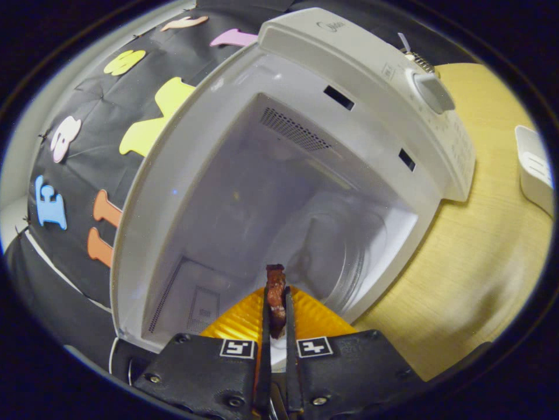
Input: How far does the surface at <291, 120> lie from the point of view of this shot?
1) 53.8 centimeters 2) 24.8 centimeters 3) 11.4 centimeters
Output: 3
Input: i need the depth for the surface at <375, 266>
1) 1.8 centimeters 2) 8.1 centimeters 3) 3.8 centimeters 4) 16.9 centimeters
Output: 4
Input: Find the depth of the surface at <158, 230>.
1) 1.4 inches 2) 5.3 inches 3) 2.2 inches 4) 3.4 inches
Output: 4
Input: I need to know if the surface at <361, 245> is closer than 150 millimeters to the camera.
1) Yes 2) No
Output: 2
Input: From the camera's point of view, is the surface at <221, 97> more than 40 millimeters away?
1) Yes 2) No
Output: 1
